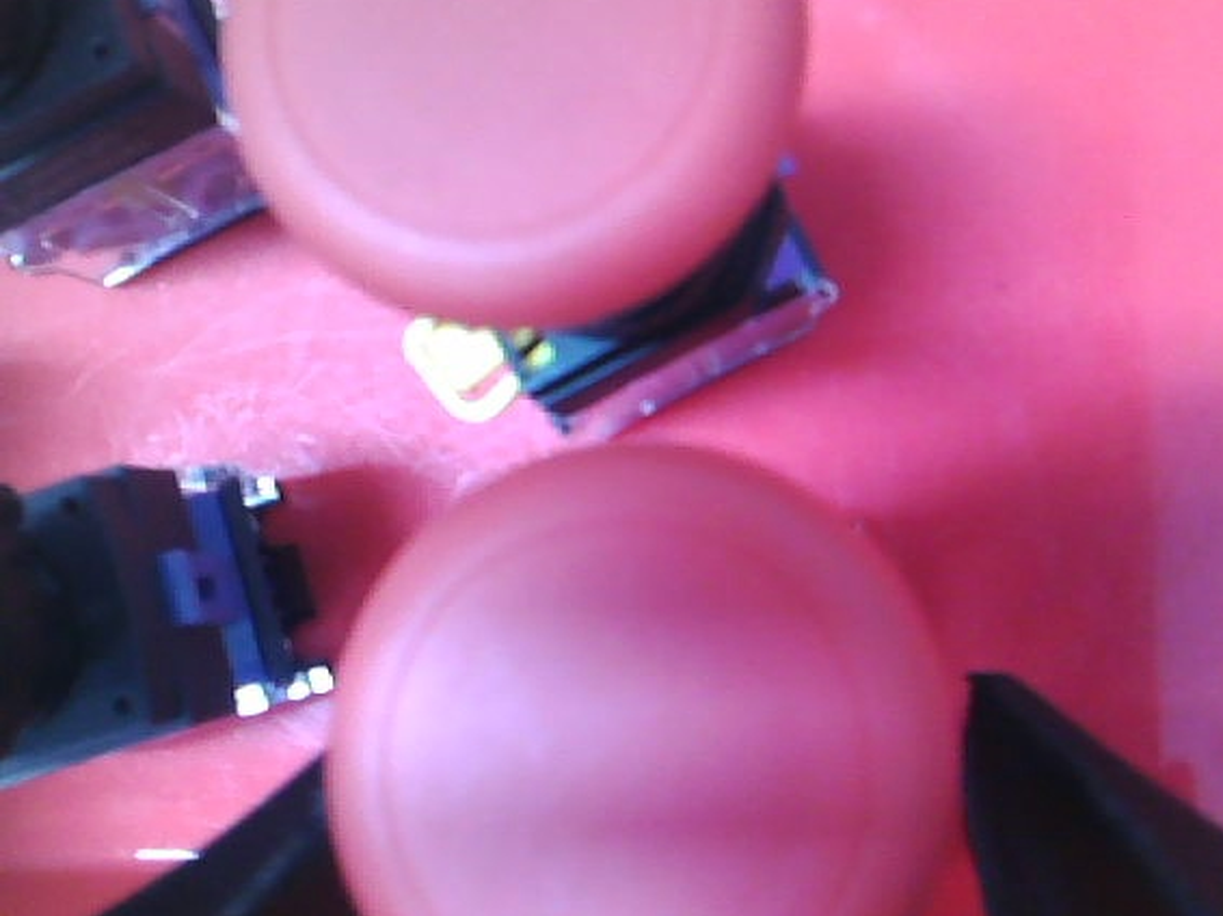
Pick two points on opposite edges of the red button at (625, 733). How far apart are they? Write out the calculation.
Real span ≈ 3.9 cm
Edge pixels: (331, 733), (960, 733)
Apparent span = 960 - 331 = 629 px
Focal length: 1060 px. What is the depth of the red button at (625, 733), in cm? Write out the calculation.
Depth = focal length · real span / apparent span = 1060 · 3.9 / 629 = 6.6 cm
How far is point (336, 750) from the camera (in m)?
0.067
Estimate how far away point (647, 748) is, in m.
0.062
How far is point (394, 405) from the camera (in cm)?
14.4
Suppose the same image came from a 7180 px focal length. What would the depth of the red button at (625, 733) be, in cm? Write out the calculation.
Depth = focal length · real span / apparent span = 7180 · 3.9 / 629 = 44.5 cm
